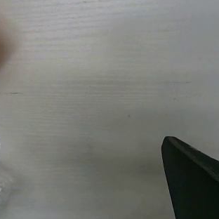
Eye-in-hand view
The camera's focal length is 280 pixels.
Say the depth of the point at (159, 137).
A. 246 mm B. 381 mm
A. 246 mm

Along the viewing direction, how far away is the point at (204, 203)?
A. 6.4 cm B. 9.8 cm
B. 9.8 cm

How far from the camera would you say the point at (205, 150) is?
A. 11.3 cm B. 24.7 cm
B. 24.7 cm

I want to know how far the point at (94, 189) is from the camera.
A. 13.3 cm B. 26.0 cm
B. 26.0 cm

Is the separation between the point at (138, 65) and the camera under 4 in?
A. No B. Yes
A. No

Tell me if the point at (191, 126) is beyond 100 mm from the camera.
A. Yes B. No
A. Yes

